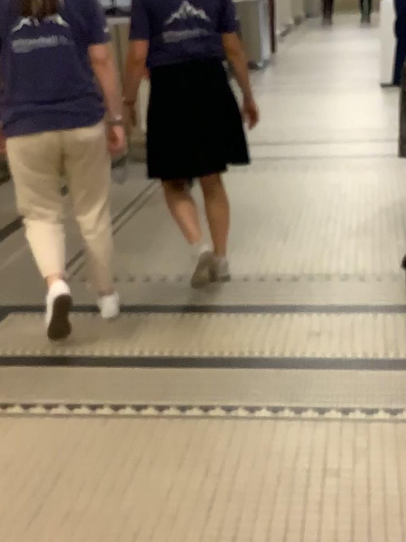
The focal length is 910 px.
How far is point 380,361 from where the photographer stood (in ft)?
11.0

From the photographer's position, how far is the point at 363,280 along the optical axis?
4173 mm

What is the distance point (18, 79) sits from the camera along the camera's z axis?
11.5ft

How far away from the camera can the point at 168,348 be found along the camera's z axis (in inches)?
142

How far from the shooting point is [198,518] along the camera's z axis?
96.7 inches

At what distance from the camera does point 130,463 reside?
2.79 meters

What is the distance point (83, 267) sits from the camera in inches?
159

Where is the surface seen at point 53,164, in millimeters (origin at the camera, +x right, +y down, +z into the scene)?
(-599, -425, 3709)

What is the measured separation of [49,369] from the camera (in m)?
3.48

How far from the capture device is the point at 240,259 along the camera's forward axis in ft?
15.1
